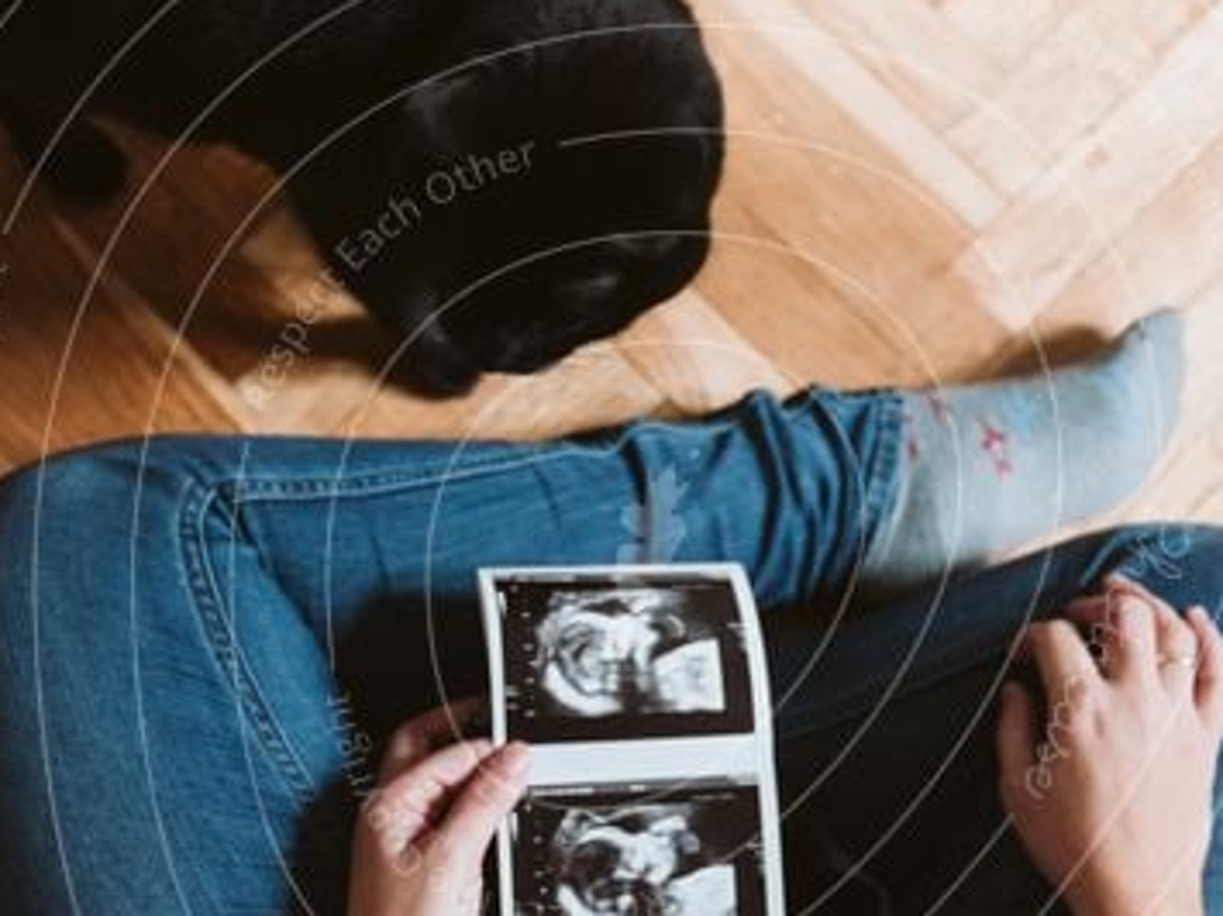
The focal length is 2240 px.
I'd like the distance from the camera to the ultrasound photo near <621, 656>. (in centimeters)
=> 90.8 centimeters.
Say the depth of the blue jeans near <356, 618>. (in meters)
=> 0.919 meters.
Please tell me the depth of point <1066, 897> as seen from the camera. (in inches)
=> 34.9 inches.
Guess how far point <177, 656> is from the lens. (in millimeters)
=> 875 millimeters.
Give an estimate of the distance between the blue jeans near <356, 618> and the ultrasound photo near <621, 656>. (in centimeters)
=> 11.1 centimeters.
